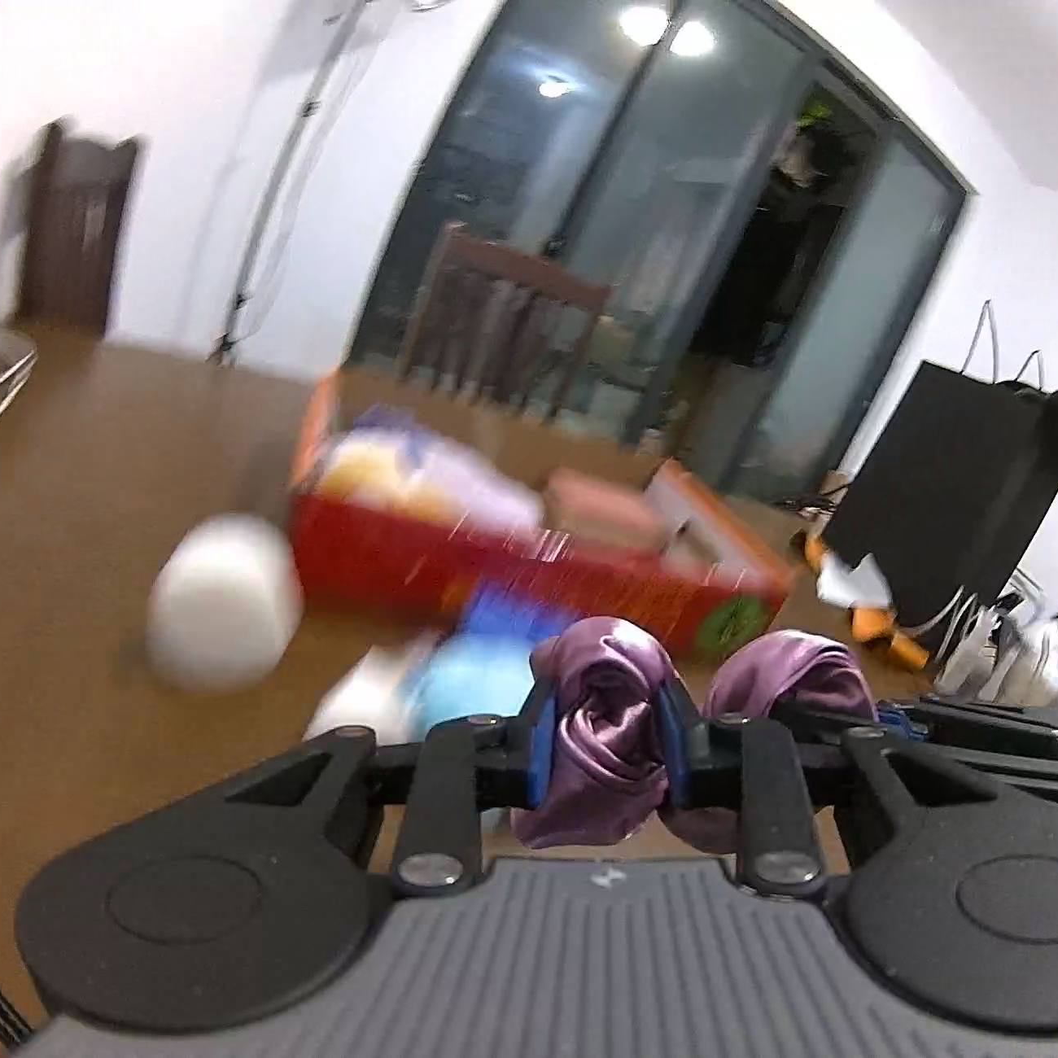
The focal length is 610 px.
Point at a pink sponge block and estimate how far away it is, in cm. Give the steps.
Position in the image: (602, 512)
Opposite edges: (544, 493), (668, 533)
Span in the image = √((668 − 544)² + (533 − 493)²) = 130 px
True span ≈ 11.3 cm
Depth = focal length × true span ÷ span in the image = 610 × 11.3 ÷ 130 = 53.0 cm
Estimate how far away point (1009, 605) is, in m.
0.677
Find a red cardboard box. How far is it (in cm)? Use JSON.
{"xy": [412, 567], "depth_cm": 29.9}
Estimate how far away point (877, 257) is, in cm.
237.1
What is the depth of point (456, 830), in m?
0.069
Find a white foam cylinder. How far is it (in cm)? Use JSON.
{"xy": [227, 596], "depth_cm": 20.1}
